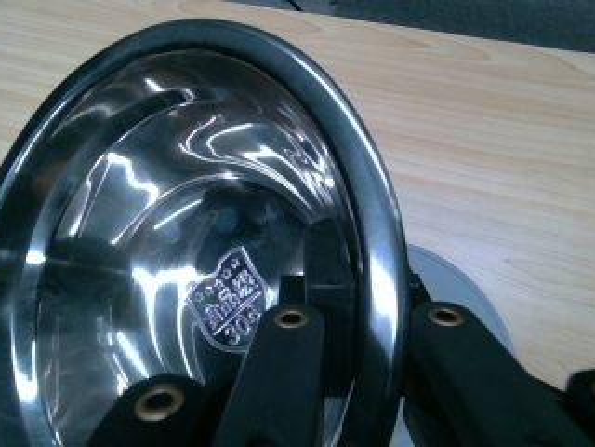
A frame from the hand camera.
1. Which is nearest the camera out of pixel (523, 58) and pixel (13, 32)? Answer in a sentence.
From the camera's viewpoint, the closer of pixel (523, 58) and pixel (13, 32) is pixel (523, 58).
2. Tell me how far into the scene pixel (413, 19) sits, measured from the camera. (in cm) Answer in a sentence.
The camera is separated from pixel (413, 19) by 116 centimeters.
3. Which sits in front relative to the camera, pixel (17, 51) or pixel (530, 81)? Answer in a sentence.
Comparing how far pixel (17, 51) and pixel (530, 81) are from the camera, the nearer is pixel (530, 81).
